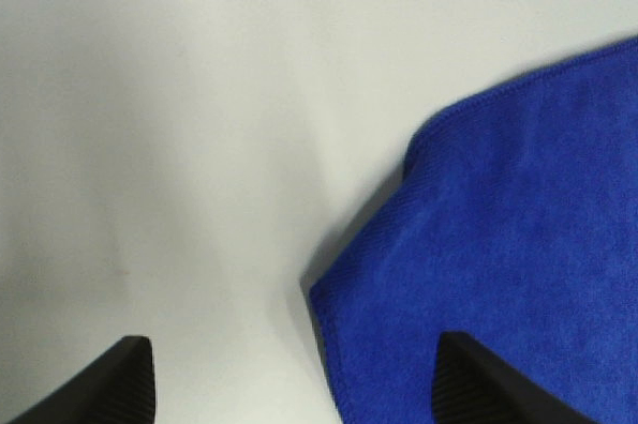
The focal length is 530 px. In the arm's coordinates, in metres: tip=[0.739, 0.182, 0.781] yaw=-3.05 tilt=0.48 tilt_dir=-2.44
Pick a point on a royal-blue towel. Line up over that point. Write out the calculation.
Royal-blue towel: pixel (503, 241)
Going straight down, the gripper lands at: (223, 315)
Offset right in the image ≈ 0.112 m
Offset up in the image ≈ 0.022 m
Image right, in the arm's axes = (cos(yaw), sin(yaw)) = (cos(-3.05), sin(-3.05)) = (-0.996, -0.091)
Image up, in the arm's axes = (-sin(yaw), cos(yaw)) = (0.091, -0.996)
Move = offset right * image right + offset up * image up = 0.112 * (-0.996, -0.091) + 0.022 * (0.091, -0.996) = (-0.110, -0.032) m
New position = tip + move = (0.739, 0.182) + (-0.110, -0.032) = (0.629, 0.150) m
Length of the move = sqrt((-0.110)^2 + (-0.032)^2) = 0.115 m
Already lined up (within 0.02 m)? 0.115 >= 0.02, so no
